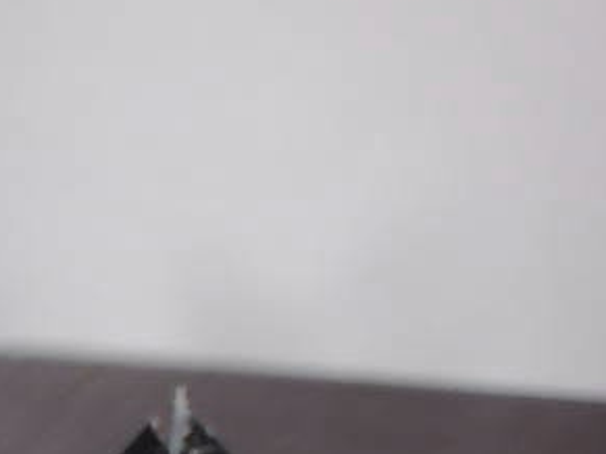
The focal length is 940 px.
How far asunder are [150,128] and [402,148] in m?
0.25

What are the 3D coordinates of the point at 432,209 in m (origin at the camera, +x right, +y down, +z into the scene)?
(0.109, -0.015, 0.826)

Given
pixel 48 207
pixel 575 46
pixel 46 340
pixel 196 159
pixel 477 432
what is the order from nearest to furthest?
pixel 575 46
pixel 477 432
pixel 196 159
pixel 48 207
pixel 46 340

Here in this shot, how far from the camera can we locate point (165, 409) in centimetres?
94.5

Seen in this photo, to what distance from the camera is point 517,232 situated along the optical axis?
80.6 cm

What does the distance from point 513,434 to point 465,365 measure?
0.10m

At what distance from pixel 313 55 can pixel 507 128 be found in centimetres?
16.6

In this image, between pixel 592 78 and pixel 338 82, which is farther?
pixel 338 82

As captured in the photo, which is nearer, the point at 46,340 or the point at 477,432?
the point at 477,432

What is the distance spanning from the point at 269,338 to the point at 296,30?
0.33 meters

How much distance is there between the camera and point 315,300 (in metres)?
0.93

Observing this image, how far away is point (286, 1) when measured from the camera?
0.78 meters

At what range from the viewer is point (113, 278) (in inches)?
40.19

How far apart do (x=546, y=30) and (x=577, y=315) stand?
247mm

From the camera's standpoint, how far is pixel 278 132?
0.85 m

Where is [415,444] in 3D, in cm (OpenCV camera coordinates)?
(9.6, 18.8, 82.3)

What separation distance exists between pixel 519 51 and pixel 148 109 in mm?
343

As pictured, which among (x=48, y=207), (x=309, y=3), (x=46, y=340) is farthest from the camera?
(x=46, y=340)

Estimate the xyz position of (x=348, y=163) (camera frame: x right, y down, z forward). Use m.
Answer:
(0.039, -0.055, 0.835)

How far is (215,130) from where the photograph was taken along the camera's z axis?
0.87 m

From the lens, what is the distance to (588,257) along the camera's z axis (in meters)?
0.79

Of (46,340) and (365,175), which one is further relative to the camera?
(46,340)

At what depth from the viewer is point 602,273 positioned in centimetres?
79.5
